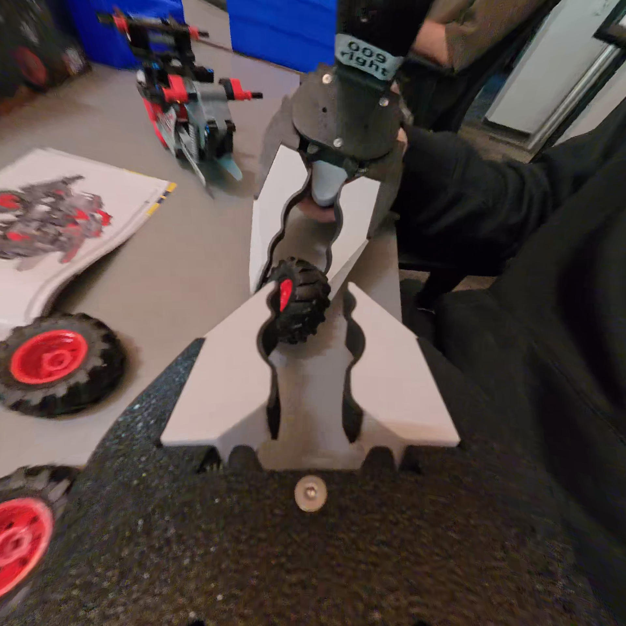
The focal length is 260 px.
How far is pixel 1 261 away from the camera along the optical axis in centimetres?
16.8

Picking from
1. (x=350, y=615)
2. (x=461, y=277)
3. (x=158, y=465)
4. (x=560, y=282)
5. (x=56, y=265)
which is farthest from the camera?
(x=461, y=277)

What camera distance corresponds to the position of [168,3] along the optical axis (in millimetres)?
449

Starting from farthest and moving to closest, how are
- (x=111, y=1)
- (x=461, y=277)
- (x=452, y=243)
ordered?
(x=111, y=1) > (x=461, y=277) > (x=452, y=243)

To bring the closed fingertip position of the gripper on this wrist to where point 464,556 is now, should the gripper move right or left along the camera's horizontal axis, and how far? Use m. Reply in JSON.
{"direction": "right", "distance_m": 0.024}

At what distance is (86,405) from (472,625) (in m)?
0.182

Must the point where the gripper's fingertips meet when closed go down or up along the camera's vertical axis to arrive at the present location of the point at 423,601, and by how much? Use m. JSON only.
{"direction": "down", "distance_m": 0.057}

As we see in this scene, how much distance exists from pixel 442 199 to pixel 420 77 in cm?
87.2

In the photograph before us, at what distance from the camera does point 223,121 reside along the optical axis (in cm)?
22.2

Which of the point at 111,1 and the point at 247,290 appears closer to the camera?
the point at 247,290

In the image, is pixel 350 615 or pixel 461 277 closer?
pixel 350 615

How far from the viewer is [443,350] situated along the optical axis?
0.270 meters

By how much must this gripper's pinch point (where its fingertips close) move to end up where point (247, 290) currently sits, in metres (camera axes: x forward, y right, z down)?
(0.065, -0.054, -0.005)

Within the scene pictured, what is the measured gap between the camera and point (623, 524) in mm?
157

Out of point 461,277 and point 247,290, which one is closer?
point 247,290

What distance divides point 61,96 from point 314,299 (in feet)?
1.403

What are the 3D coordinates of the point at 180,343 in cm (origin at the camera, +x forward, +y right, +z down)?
(18.1, -9.1, 2.1)

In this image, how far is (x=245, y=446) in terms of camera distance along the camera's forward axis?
6.1 centimetres

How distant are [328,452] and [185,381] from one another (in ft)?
0.382

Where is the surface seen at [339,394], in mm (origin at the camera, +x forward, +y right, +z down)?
(184, 19, 57)

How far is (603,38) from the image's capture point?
0.480m

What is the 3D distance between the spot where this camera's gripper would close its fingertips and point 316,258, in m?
0.108

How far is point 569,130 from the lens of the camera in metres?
2.383

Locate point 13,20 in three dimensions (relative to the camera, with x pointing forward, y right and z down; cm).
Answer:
(26.6, -30.4, -29.7)

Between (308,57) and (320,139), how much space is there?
0.547 metres

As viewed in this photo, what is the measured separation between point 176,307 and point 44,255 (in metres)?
0.092

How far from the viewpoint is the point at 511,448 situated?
6.1 cm
